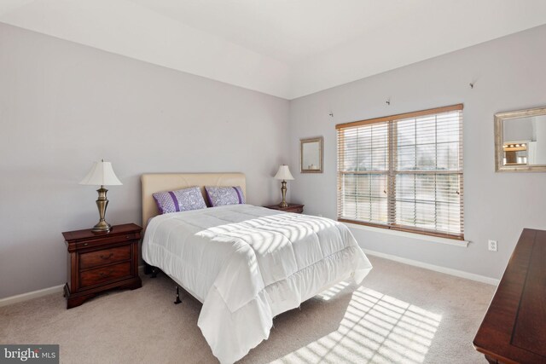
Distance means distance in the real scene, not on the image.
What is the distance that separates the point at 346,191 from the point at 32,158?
4.03 m

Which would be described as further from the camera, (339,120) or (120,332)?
(339,120)

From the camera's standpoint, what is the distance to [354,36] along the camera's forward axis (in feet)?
11.3

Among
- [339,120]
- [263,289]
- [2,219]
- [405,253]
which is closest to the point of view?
[263,289]

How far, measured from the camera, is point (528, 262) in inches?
48.5

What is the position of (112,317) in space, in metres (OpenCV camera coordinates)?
(-1.40, 1.18, 2.28)

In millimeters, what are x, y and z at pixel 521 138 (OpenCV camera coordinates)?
(2562, -448, 2695)

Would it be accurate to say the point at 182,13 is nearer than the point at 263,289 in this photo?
No

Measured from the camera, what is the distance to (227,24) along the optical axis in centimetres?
318

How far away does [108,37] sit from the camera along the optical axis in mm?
2957

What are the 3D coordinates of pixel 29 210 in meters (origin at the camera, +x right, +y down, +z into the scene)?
(-2.46, 0.28, 2.65)

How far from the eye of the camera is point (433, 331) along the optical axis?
6.72ft

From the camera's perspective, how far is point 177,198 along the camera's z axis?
328 cm

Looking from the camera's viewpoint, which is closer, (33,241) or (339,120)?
(33,241)

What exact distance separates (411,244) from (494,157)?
1.41m

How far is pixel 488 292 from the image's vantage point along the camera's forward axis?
2674 millimetres

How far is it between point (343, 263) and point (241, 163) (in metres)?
2.50

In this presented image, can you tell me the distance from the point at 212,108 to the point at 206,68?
1.85ft

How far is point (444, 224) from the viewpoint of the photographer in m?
3.28

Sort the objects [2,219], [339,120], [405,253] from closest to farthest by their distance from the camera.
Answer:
1. [2,219]
2. [405,253]
3. [339,120]

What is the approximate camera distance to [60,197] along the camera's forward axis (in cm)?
281

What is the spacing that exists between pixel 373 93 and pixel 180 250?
11.0 ft

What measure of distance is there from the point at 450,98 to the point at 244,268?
10.3ft
